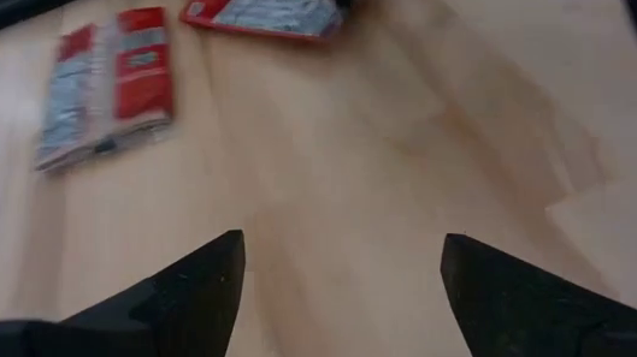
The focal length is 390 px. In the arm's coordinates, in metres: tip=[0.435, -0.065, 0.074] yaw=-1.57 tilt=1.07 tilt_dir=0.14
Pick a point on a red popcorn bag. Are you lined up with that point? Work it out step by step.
Red popcorn bag: pixel (110, 102)
Going straight down, the gripper lands at: (382, 339)
Gap right in the picture ≈ -0.176 m
Gap up in the picture ≈ 0.173 m
Picture right, in the arm's axes = (cos(yaw), sin(yaw)) = (cos(-1.57), sin(-1.57)) = (0.001, -1.000)
Picture up, in the arm's axes = (-sin(yaw), cos(yaw)) = (1.000, 0.001)
Move = gap right × picture right + gap up × picture up = -0.176 × (0.001, -1.000) + 0.173 × (1.000, 0.001) = (0.173, 0.176) m
New position = tip + move = (0.435, -0.065) + (0.173, 0.176) = (0.608, 0.111) m
Length of the move = √(0.173² + 0.176²) = 0.247 m
Lined up (within 0.02 m)? 0.247 ≥ 0.02, so no
